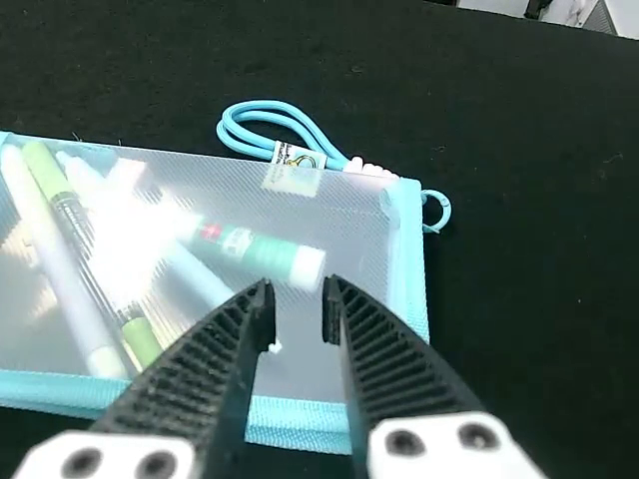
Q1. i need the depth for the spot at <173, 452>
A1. about 77 millimetres

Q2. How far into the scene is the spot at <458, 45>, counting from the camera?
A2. about 372 millimetres

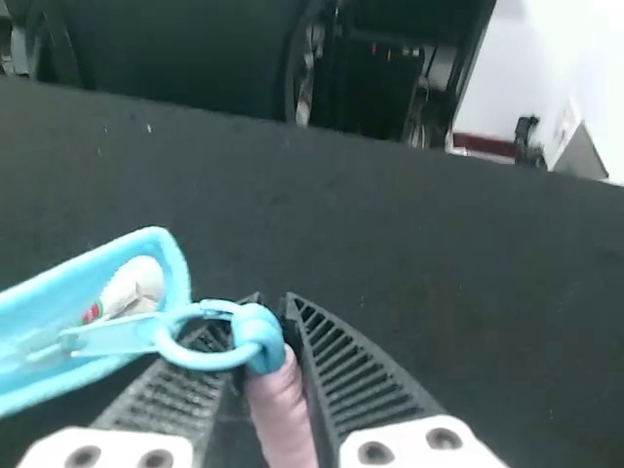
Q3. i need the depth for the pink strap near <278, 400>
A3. about 113 millimetres

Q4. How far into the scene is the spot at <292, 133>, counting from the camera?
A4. about 415 millimetres

